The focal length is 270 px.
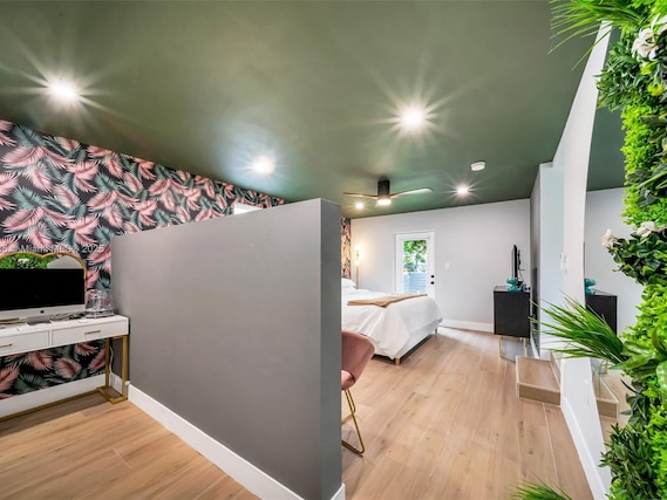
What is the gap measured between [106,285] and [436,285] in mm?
5622

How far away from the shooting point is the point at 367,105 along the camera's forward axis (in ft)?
6.78

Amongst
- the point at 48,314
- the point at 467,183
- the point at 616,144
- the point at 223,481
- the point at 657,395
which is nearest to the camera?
the point at 657,395

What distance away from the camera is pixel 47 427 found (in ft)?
7.11

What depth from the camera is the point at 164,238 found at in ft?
7.37

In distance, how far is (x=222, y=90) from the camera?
1877 mm

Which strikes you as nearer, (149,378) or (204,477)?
(204,477)

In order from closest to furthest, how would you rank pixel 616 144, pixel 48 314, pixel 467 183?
pixel 616 144
pixel 48 314
pixel 467 183

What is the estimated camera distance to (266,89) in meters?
1.87

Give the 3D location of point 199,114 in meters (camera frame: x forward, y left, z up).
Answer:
(2.17, 1.09, 1.10)

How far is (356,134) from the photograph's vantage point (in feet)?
8.24

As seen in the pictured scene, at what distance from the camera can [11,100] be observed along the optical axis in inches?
78.3

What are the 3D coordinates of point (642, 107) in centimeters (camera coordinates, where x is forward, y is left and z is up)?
(67, -76, 35)

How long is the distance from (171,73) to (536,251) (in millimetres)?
4466

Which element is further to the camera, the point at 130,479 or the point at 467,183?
the point at 467,183

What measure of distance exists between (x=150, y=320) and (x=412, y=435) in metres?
2.38

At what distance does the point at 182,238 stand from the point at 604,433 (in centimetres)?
279

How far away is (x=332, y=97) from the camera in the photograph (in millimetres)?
1963

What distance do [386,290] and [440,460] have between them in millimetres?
4823

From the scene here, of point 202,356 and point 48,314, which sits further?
point 48,314

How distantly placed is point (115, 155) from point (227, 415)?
302 centimetres

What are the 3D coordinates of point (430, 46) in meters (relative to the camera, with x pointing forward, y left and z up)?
(1.50, -0.54, 1.13)

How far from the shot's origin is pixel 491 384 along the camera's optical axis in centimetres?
292
